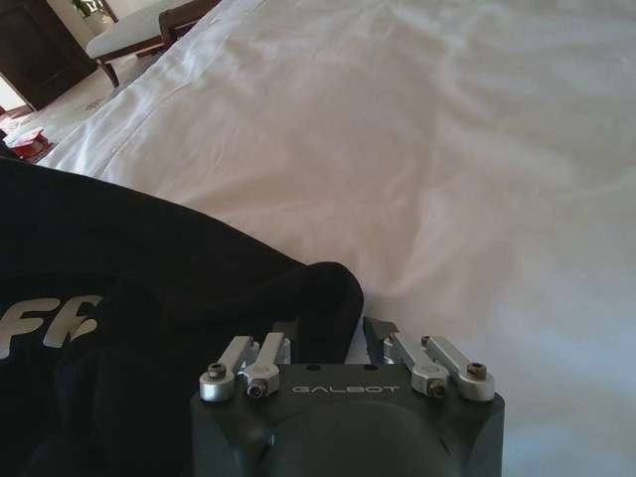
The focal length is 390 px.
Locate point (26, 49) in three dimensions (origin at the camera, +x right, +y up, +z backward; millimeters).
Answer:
(-2877, 1932, -3881)

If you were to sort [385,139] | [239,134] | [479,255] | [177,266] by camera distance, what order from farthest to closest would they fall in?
[239,134]
[385,139]
[177,266]
[479,255]

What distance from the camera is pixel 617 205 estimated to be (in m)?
0.22

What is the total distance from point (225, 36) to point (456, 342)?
27.87 inches

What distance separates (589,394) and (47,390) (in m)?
0.31

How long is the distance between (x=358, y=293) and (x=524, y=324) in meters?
0.09

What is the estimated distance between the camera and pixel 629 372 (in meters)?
0.16

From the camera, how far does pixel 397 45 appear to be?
0.44 m

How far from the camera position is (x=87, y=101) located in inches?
138.10

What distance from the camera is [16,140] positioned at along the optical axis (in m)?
3.16

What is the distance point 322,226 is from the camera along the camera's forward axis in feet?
0.97

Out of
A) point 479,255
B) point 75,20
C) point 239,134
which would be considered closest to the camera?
point 479,255

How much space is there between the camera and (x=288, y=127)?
40.3 centimetres

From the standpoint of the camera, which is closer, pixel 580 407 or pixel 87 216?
pixel 580 407

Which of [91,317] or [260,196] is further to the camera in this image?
[260,196]

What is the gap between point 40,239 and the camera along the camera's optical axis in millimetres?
292

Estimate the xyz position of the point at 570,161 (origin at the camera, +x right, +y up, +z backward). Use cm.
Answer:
(17.0, 5.2, -25.3)

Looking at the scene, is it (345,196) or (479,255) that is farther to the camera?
(345,196)

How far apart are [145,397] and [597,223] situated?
262 mm

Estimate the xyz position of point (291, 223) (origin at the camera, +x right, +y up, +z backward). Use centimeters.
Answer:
(-1.6, 1.4, -30.8)

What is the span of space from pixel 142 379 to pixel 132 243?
0.12 meters

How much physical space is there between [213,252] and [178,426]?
0.393ft

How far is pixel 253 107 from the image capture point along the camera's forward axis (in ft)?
1.51
